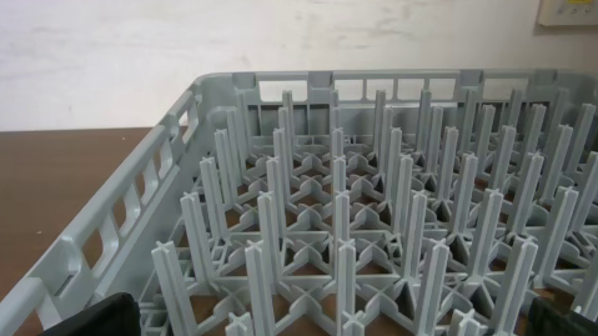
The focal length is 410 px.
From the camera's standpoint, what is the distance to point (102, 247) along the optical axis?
0.292m

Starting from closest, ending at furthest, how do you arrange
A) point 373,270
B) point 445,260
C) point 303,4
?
point 445,260 < point 373,270 < point 303,4

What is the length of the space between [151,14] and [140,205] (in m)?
0.340

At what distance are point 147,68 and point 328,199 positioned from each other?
1.155ft

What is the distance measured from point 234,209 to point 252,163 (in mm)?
92

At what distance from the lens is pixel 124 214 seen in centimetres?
32.3

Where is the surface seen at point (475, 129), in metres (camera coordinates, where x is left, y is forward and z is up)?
(-0.231, 0.512, 0.051)

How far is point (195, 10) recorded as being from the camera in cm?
55.3

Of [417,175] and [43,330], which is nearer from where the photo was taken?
[43,330]

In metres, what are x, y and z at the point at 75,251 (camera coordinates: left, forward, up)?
(0.128, 0.243, -0.048)

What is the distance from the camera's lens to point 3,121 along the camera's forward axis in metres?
0.642

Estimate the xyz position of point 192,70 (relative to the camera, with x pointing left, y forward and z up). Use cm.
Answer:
(15.1, 59.5, 14.0)

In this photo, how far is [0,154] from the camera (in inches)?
22.69

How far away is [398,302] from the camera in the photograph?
0.297 m

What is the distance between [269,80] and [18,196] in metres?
0.317

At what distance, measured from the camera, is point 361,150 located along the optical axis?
508 millimetres

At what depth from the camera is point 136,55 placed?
586mm

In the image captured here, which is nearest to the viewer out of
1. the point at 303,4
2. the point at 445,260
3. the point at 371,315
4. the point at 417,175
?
the point at 445,260

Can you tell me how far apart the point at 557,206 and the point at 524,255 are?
0.083 m

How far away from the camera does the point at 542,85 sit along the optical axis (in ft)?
1.719

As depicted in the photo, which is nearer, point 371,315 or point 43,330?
point 43,330

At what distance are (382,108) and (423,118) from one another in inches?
2.04
